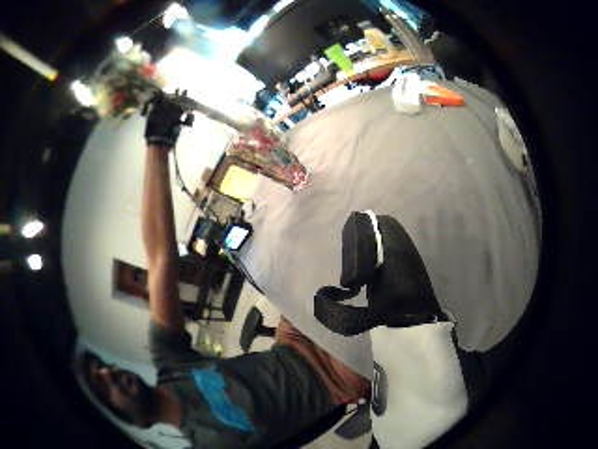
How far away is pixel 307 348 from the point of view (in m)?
0.355
